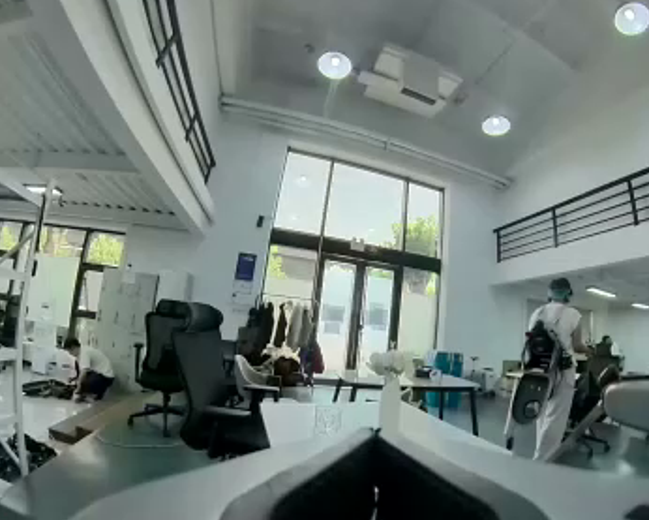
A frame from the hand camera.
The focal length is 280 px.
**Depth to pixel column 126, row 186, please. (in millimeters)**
~3629 millimeters

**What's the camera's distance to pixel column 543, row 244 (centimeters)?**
~400.7 centimeters

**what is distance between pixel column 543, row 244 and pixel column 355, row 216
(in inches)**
~130.7 inches

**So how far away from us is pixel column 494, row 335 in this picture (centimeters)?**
~443.1 centimeters

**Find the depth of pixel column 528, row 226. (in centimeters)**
~439.0 centimeters

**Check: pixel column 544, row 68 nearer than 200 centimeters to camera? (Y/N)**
N

